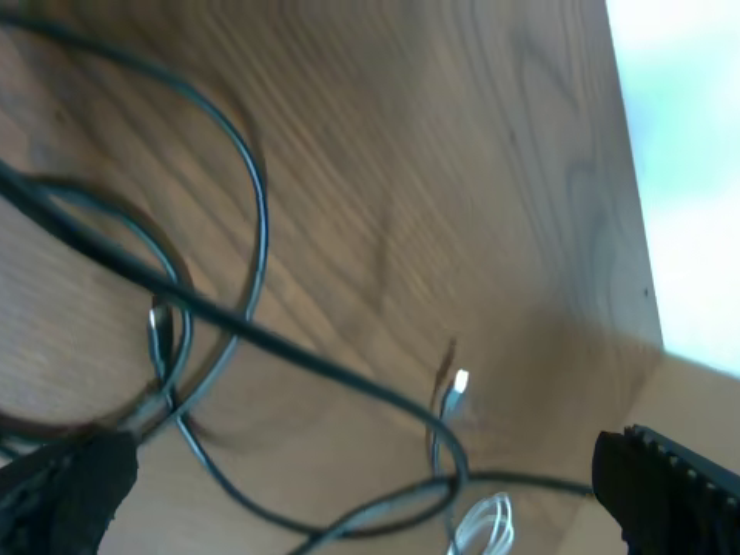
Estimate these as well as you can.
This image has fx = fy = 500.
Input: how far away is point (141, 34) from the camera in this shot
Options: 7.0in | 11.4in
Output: 7.0in
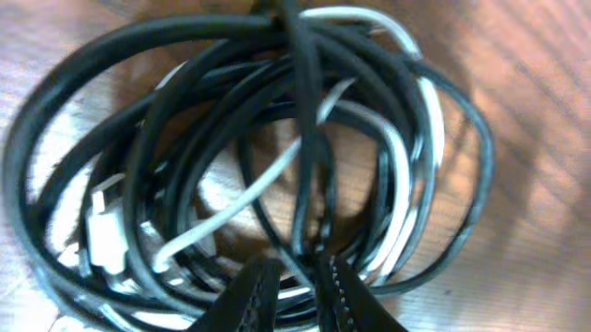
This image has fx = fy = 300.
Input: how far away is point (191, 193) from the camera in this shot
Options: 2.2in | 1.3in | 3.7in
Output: 3.7in
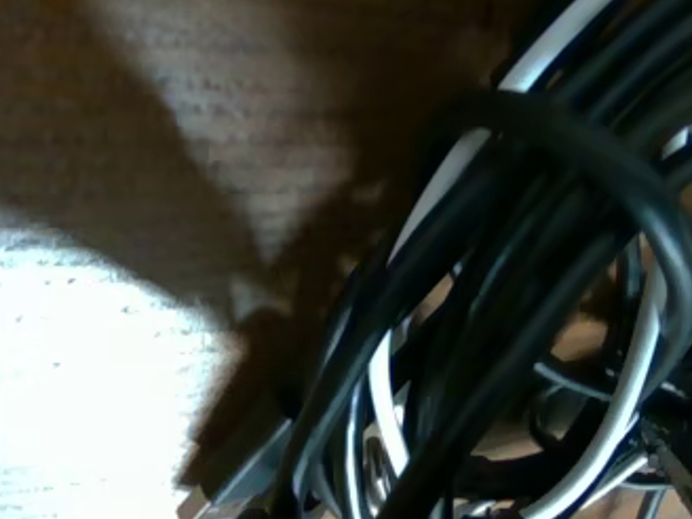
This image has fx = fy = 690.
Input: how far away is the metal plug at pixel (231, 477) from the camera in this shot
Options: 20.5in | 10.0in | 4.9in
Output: 4.9in
